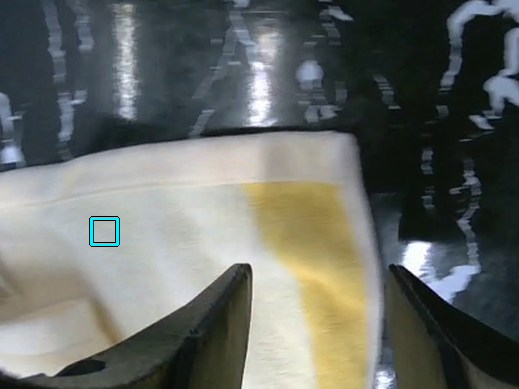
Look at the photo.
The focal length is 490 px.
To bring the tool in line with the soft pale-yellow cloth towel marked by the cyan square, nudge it left.
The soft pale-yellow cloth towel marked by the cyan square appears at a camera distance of eight inches.
